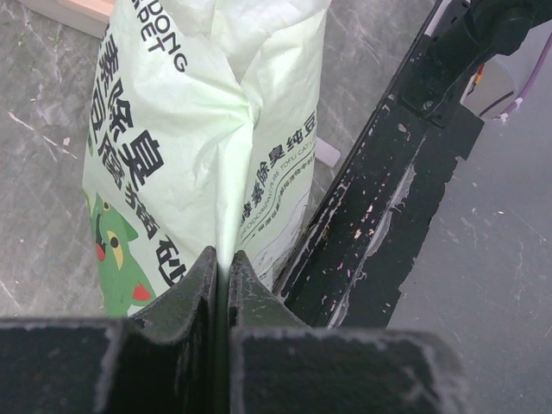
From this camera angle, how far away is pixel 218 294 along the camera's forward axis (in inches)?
3.66

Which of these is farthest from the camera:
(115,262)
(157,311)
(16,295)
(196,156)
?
(16,295)

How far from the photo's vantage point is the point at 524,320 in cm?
44.2

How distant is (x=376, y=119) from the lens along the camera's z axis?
0.46m

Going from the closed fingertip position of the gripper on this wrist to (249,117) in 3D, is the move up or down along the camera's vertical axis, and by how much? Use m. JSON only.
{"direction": "up", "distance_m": 0.052}

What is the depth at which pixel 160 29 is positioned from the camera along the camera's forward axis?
15.0cm

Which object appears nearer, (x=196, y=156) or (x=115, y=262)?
(x=196, y=156)

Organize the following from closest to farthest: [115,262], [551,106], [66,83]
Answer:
[115,262]
[66,83]
[551,106]

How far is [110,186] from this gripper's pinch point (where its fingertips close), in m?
0.09

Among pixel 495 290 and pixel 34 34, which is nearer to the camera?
pixel 34 34

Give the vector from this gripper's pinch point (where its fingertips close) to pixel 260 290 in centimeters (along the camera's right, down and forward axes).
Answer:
(1.5, 0.3, -5.2)

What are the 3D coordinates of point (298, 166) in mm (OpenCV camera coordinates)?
(12, -22, 206)

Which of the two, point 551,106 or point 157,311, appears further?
point 551,106

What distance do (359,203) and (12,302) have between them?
35.8cm

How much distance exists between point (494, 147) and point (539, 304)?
0.635 feet

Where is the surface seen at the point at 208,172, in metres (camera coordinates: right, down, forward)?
(-0.027, -0.013, 0.145)

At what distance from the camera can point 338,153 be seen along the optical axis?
0.42m

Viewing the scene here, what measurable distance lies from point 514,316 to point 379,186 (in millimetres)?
210

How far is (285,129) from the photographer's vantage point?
175mm

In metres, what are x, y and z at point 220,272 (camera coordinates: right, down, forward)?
(-0.017, 0.019, 0.110)

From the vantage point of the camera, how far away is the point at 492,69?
1.698ft

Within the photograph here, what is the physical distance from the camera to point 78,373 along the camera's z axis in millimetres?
30

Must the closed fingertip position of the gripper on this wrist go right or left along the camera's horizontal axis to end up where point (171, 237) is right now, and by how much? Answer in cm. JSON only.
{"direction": "left", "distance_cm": 2.8}

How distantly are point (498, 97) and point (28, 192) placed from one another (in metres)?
0.57

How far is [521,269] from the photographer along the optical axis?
1.501 feet

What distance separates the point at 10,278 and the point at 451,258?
0.45 metres

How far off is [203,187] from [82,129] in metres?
0.28
